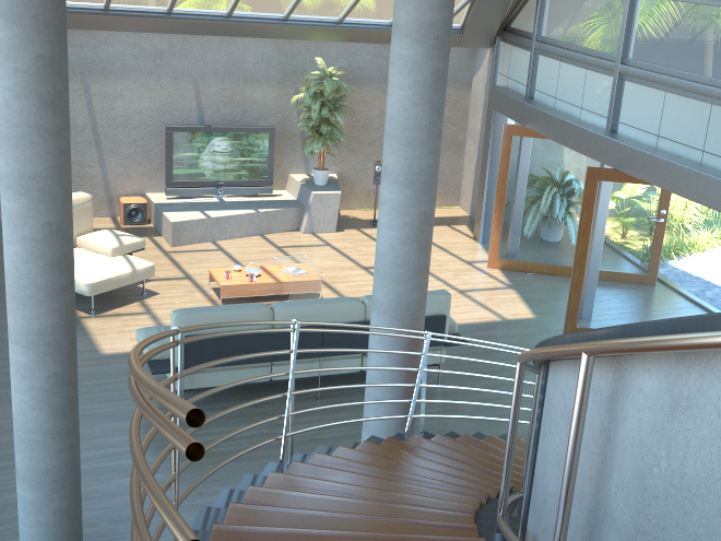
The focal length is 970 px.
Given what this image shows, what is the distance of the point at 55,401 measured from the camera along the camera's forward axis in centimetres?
589

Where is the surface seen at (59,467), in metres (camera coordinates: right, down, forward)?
(-1.84, 1.20, 6.03)

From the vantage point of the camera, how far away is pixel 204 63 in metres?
14.1

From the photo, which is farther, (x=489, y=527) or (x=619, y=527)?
(x=489, y=527)

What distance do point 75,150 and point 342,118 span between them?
3744 millimetres

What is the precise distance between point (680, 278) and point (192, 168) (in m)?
7.05

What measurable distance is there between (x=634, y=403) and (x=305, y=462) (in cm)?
256

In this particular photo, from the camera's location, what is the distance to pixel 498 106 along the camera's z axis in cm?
1347

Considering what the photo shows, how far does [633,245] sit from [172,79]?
23.2 ft

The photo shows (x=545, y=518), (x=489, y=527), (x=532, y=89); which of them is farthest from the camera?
(x=532, y=89)

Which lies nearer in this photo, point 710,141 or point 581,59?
point 710,141

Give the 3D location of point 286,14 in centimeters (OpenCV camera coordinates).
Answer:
(-96, -335, 1285)

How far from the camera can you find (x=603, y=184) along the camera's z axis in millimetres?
10327

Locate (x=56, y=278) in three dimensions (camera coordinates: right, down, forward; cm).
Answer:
(-174, 5, 566)

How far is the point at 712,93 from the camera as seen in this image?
903cm

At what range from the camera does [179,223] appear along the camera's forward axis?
42.9ft

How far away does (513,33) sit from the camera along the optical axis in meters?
13.7

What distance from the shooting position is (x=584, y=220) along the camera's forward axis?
34.3ft

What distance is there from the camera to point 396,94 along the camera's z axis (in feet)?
20.2

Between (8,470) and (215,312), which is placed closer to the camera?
(8,470)

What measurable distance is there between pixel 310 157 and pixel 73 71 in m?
3.65

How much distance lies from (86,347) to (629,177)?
5902 mm

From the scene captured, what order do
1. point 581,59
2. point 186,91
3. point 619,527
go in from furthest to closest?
1. point 186,91
2. point 581,59
3. point 619,527
